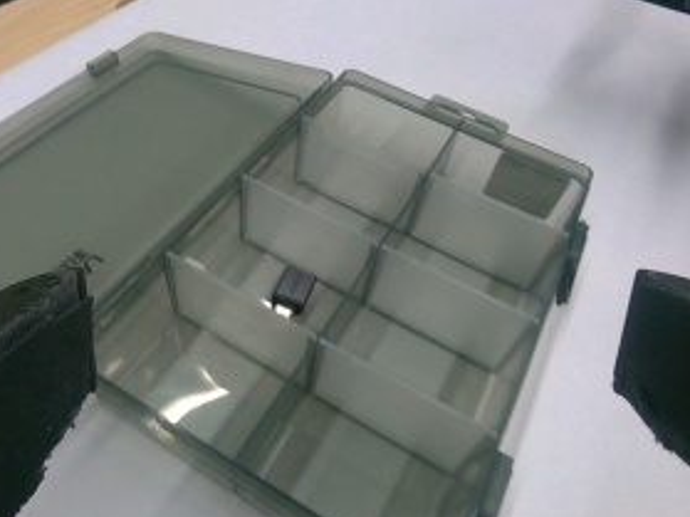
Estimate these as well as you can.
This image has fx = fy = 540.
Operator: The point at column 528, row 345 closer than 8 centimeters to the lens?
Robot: no
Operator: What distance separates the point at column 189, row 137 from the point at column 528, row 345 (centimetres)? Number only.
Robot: 19.8
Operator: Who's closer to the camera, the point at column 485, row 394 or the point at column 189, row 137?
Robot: point at column 485, row 394
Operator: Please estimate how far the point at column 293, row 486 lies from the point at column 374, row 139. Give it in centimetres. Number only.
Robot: 18.0
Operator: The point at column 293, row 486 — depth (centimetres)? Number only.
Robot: 18.7
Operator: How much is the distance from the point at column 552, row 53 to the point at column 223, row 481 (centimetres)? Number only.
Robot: 36.5
